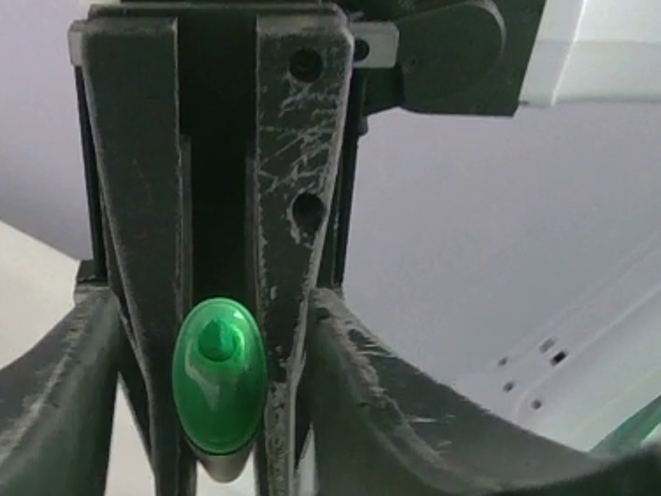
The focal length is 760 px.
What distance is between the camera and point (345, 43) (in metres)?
0.17

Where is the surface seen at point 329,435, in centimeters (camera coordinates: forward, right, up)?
(11.4, -0.1, -2.8)

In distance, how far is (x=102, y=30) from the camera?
0.16 m

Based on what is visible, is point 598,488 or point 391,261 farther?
point 391,261

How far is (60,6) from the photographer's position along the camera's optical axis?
0.65 meters

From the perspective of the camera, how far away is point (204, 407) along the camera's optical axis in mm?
128

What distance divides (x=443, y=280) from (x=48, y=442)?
2.225 ft

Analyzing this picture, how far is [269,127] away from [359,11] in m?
0.10

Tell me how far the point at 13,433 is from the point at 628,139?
0.70 metres

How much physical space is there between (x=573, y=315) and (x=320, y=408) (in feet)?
1.09

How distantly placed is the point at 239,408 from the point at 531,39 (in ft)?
0.66

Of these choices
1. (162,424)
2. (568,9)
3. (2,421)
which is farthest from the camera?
(568,9)

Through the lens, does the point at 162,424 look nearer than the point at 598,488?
No

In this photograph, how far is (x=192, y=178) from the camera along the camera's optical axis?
181 mm

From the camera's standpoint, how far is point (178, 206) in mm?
166

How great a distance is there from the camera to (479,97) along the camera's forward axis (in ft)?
0.91

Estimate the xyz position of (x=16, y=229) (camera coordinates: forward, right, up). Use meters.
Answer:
(0.658, -0.287, 0.017)

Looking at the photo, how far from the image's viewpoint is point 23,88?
667mm

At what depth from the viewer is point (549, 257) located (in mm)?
740

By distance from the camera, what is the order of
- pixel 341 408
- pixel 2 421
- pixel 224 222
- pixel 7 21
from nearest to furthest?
pixel 2 421 → pixel 341 408 → pixel 224 222 → pixel 7 21

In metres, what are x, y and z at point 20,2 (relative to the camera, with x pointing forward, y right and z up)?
(0.641, -0.280, 0.222)

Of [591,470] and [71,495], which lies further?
[71,495]

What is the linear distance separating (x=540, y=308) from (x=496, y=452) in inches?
27.75
